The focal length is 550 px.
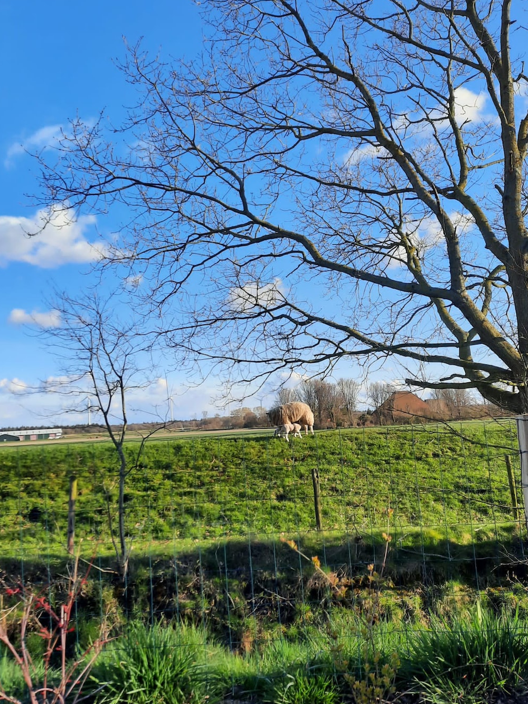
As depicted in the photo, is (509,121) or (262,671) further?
(509,121)

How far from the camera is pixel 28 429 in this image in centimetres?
639

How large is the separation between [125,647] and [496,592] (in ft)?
17.6

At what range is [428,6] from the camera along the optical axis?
698cm

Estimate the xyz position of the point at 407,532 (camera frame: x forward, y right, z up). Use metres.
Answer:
(8.78, 2.28, -2.87)

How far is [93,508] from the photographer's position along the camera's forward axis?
7.64 meters

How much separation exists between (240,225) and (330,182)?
1488mm

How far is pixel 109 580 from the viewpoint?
22.8ft

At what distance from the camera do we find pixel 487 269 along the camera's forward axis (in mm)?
7142

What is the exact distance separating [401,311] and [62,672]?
17.6 ft

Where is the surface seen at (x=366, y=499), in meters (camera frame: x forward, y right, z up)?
(11.20, 2.08, -3.00)

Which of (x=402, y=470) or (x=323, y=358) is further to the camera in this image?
(x=402, y=470)

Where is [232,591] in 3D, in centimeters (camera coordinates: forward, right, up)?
(736, -42, -322)

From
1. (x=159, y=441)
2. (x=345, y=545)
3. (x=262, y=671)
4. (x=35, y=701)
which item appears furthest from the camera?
(x=159, y=441)

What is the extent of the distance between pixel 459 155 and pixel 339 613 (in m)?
6.17

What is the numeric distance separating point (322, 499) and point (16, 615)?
21.9 ft

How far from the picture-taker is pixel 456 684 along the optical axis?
126 inches

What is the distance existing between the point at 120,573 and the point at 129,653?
3.75 meters

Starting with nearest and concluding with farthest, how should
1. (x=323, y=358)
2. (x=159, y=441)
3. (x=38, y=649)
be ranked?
(x=38, y=649) < (x=323, y=358) < (x=159, y=441)

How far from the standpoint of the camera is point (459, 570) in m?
7.94

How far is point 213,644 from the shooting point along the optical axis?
421cm

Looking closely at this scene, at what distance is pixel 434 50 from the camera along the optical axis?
699 cm
